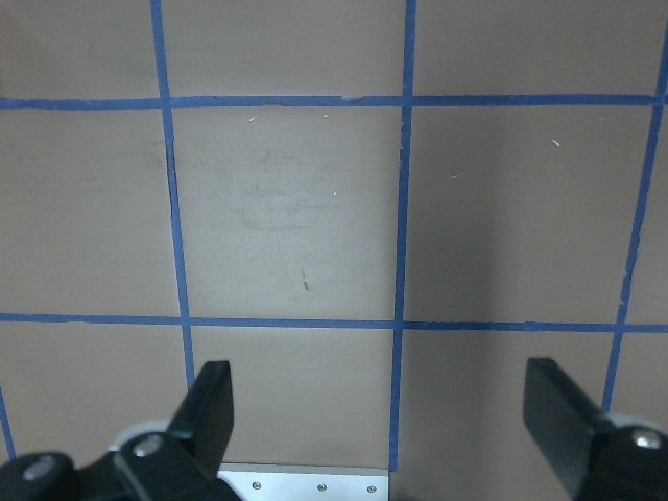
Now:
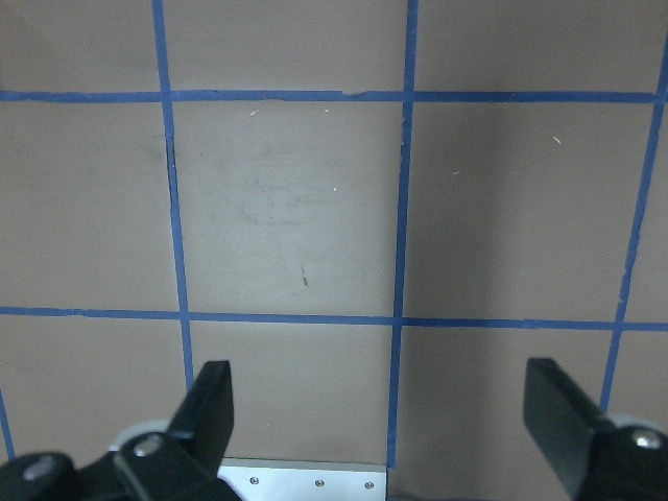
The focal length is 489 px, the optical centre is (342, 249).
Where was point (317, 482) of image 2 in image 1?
[320, 487]
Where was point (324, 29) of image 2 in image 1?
[322, 35]
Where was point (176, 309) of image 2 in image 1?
[177, 314]
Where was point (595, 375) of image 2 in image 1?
[596, 376]
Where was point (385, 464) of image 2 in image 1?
[387, 469]
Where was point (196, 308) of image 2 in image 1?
[197, 313]
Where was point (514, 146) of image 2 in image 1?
[513, 149]
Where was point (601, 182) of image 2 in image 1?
[601, 184]
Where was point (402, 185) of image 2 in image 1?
[402, 189]
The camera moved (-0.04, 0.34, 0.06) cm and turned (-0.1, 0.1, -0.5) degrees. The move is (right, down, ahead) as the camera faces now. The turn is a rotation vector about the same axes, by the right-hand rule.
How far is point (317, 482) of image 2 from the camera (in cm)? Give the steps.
Match in image 1: (320, 487)
Lens distortion: small
Corrected for the turn = (320, 487) rotated by (0.1, -0.1, 0.5) degrees = (317, 486)
Disparity in y = 486 - 482 = 4 px, too small to triangulate
Estimated depth: about 59.6 cm
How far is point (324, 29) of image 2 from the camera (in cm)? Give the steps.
Match in image 1: (322, 35)
Lens distortion: small
Corrected for the turn = (322, 35) rotated by (0.1, -0.1, 0.5) degrees = (323, 34)
Disparity in y = 34 - 29 = 5 px, too small to triangulate
Estimated depth: about 46.1 cm
